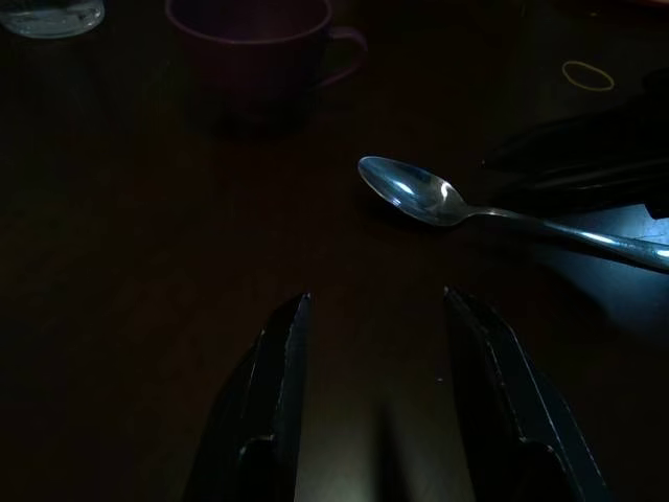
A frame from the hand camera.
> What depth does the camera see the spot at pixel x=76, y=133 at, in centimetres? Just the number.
25.3
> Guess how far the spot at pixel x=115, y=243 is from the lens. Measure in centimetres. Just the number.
20.4
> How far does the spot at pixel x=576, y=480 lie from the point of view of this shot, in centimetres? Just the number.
5.7
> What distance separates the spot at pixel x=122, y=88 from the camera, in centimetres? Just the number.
28.5
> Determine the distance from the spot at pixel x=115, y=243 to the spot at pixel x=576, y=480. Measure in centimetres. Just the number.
20.6
